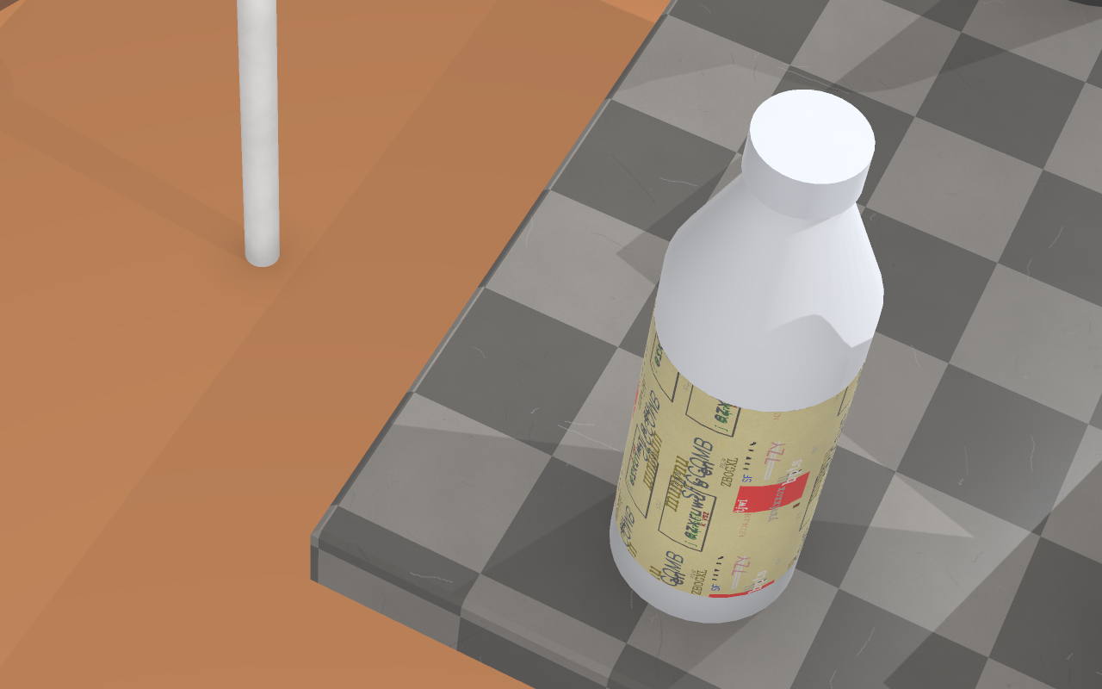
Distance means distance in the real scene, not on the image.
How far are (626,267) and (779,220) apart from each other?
0.202 m

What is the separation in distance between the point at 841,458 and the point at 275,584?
1006mm

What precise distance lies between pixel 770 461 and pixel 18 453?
3.938ft

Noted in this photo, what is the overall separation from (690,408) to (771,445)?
2.4cm

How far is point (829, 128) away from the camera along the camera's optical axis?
1.763 feet

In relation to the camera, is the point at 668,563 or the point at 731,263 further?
the point at 668,563

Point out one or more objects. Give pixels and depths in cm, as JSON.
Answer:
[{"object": "bottle", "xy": [750, 367], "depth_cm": 56.3}]

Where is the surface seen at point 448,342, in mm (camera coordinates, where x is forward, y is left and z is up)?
(717, 33, 1)

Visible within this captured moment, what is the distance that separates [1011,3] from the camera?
2.730ft

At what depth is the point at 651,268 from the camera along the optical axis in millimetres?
742

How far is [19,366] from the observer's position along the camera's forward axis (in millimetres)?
1751

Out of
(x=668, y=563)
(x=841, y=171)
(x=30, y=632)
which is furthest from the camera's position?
(x=30, y=632)

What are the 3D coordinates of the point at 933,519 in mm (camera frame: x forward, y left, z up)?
(693, -117, -54)

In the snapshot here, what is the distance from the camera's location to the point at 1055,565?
2.253 ft

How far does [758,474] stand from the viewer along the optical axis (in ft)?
1.971

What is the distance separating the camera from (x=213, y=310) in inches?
70.84

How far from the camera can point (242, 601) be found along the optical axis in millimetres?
1645

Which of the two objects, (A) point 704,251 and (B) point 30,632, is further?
(B) point 30,632
